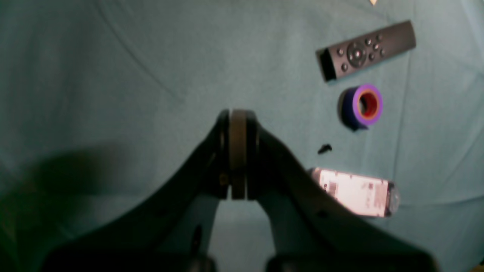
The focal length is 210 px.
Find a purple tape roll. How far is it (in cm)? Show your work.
Pixel: (360, 118)
Opposite edges: (341, 114), (382, 100)
Apparent size = sqrt((382 - 341)^2 + (114 - 100)^2) = 43 px
Actual size ≈ 5.2 cm
Distance from the camera = focal length * actual size / apparent size = 210 * 5.2 / 43 = 25.4 cm
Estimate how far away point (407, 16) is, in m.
0.29
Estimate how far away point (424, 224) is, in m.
0.33
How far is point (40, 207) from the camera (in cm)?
15.3
